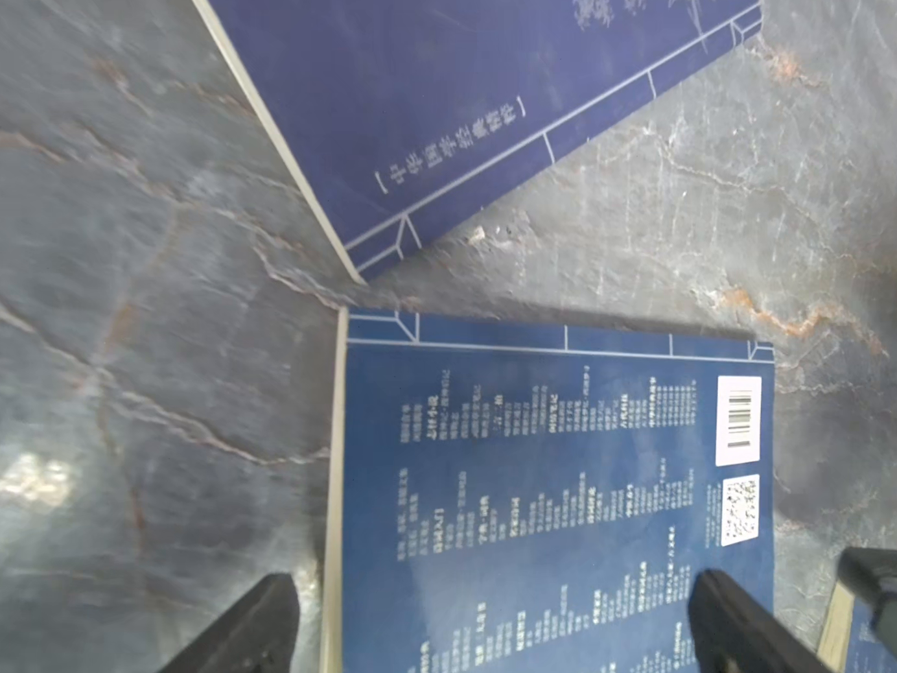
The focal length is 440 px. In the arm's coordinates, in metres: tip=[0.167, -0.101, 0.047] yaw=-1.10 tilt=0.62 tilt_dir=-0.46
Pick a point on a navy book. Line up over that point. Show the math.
Navy book: at (552, 461)
Where the gripper would land: (431, 546)
Offset right in the picture ≈ 0.041 m
Offset up in the picture ≈ 0.015 m
Picture right, in the arm's axes = (cos(yaw), sin(yaw)) = (cos(-1.10), sin(-1.10)) = (0.454, -0.891)
Picture up, in the arm's axes = (-sin(yaw), cos(yaw)) = (0.891, 0.454)
Move = offset right × picture right + offset up × picture up = 0.041 × (0.454, -0.891) + 0.015 × (0.891, 0.454) = (0.032, -0.030) m
Target = tip + move = (0.167, -0.101) + (0.032, -0.030) = (0.199, -0.131) m
Distance to move = √(0.032² + (-0.030)²) = 0.044 m
Lined up before the move (within 0.02 m)? 0.044 ≥ 0.02, so no
